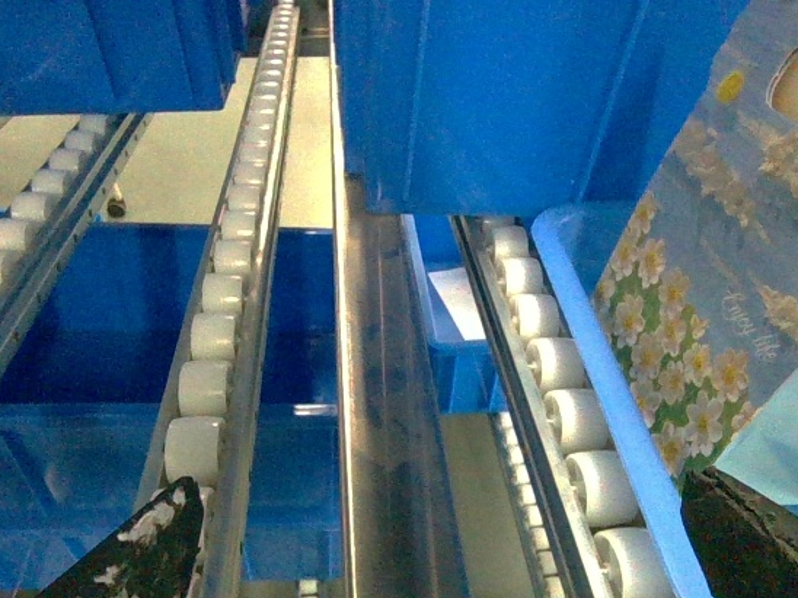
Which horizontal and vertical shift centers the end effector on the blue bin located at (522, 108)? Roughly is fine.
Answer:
2 inches right and 1 inch up
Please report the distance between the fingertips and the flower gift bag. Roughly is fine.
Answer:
6 inches
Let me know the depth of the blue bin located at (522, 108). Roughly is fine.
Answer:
12 inches
